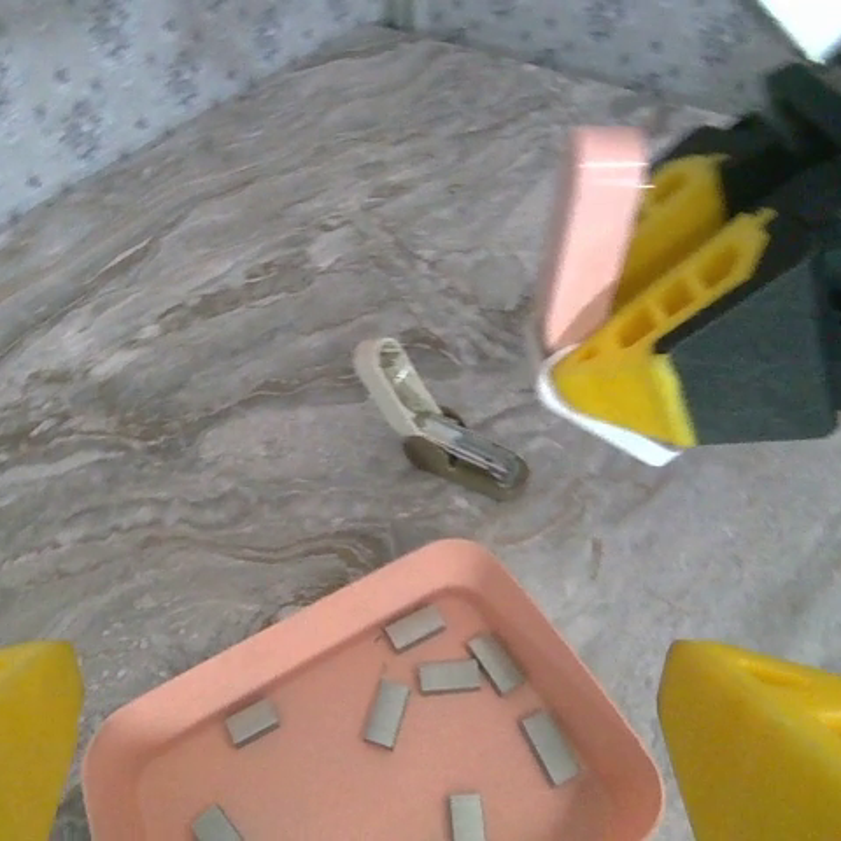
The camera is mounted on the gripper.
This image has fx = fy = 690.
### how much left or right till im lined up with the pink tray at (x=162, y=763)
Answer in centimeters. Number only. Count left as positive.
+8.5

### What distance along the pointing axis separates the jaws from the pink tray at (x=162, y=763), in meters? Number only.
0.125

